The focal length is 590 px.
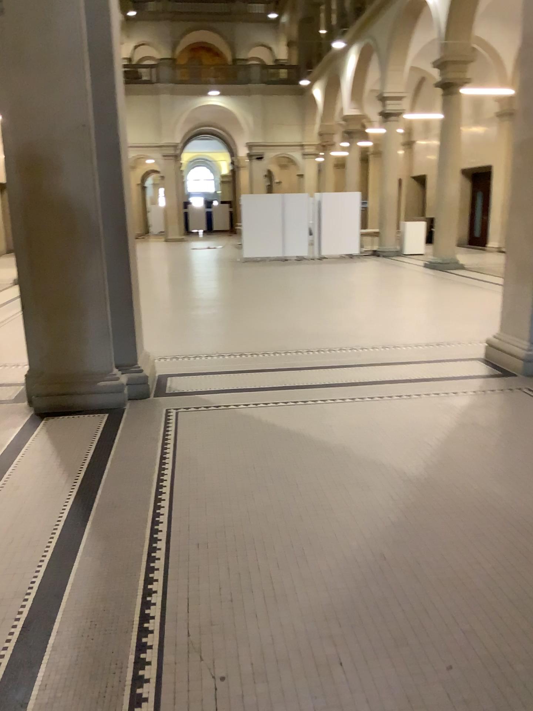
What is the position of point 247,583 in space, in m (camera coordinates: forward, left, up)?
(2.46, 0.08, -0.99)

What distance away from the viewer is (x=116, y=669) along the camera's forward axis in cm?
201

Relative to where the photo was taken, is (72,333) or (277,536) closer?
(277,536)

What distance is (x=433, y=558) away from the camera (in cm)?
261

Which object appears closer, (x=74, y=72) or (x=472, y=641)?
(x=472, y=641)

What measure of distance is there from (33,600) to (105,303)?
9.22 ft

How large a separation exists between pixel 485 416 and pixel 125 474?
8.58 ft

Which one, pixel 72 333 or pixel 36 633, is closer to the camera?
pixel 36 633

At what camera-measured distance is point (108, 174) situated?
15.2 feet

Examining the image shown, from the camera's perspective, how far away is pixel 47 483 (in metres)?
3.41

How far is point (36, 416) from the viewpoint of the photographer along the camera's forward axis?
176 inches

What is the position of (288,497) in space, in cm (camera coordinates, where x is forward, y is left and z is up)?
(320, -13, -81)

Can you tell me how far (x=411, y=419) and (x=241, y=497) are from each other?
165cm

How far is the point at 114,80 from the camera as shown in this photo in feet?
15.0

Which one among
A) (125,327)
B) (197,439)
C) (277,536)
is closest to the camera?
(277,536)

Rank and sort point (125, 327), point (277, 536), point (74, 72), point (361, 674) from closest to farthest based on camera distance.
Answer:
point (361, 674) → point (277, 536) → point (74, 72) → point (125, 327)

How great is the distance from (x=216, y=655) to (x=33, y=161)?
12.1 feet

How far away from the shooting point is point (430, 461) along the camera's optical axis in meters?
3.61

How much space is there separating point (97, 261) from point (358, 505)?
113 inches

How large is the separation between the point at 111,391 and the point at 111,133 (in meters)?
2.04

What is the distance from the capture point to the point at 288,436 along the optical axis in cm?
405

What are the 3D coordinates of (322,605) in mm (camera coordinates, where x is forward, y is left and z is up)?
(2316, -223, -1016)

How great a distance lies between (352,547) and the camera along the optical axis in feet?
8.89
